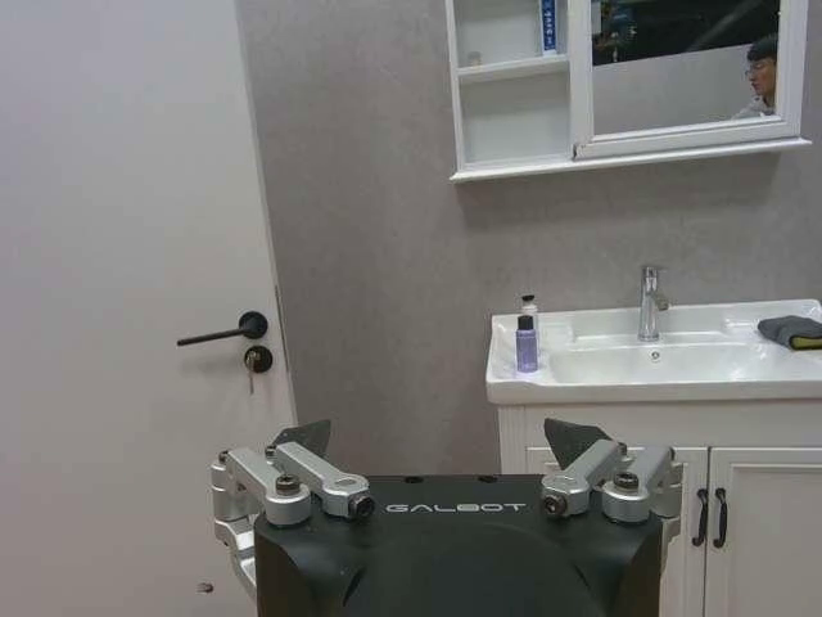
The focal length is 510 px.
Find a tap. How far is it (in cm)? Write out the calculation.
Location: (651, 301)
Opposite edges: (653, 341), (657, 266)
Size in the image = sqrt((657 - 653)**2 + (341 - 266)**2) = 75 px
True size ~ 19.6 cm
Distance from the camera = focal length * true size / size in the image = 510 * 19.6 / 75 = 133.3 cm
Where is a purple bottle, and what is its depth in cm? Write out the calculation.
Location: (527, 334)
Opposite edges: (527, 315), (527, 372)
Size in the image = 372 - 315 = 57 px
True size ~ 12.8 cm
Distance from the camera = focal length * true size / size in the image = 510 * 12.8 / 57 = 114.5 cm
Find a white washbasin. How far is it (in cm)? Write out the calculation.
Location: (709, 356)
Opposite edges: (490, 356), (789, 349)
Size in the image = sqrt((789 - 490)**2 + (356 - 349)**2) = 299 px
True size ~ 67.1 cm
Distance from the camera = focal length * true size / size in the image = 510 * 67.1 / 299 = 114.5 cm
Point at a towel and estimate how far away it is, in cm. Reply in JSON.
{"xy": [798, 333], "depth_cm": 110.3}
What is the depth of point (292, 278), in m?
1.51
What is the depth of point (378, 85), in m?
1.34
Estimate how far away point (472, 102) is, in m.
1.31
